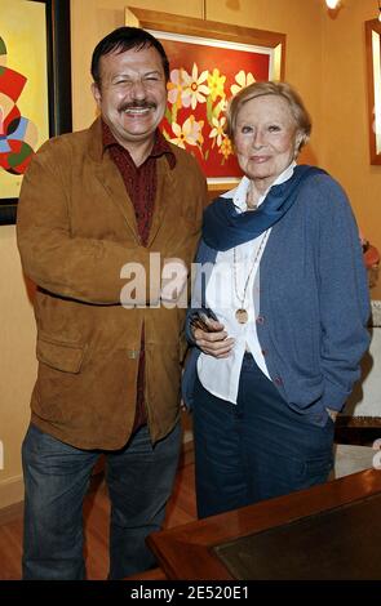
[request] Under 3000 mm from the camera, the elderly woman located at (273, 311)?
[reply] Yes.
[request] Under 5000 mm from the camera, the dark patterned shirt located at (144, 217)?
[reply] Yes.
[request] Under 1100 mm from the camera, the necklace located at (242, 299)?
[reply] No.
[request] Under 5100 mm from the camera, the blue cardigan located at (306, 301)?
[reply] Yes.
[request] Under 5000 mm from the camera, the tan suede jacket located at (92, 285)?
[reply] Yes.
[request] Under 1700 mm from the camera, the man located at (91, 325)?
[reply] No.
